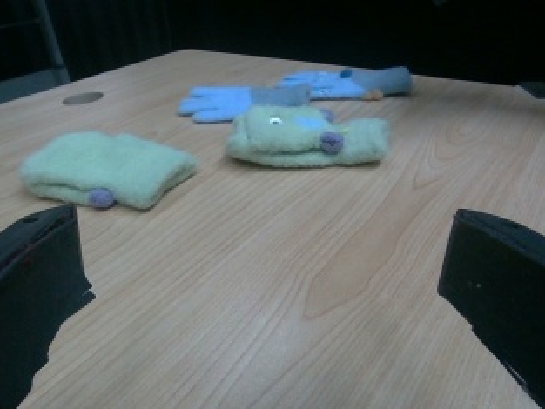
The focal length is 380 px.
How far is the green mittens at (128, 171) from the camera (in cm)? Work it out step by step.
Actual size ≈ 11.3 cm
Endpoints: (25, 161), (186, 178)
Size in the image = sqrt((186 - 25)^2 + (178 - 161)^2) = 162 px
Depth = focal length * actual size / size in the image = 380 * 11.3 / 162 = 26.5 cm
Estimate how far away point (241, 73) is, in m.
0.49
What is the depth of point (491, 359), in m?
0.14
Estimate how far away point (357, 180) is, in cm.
25.1
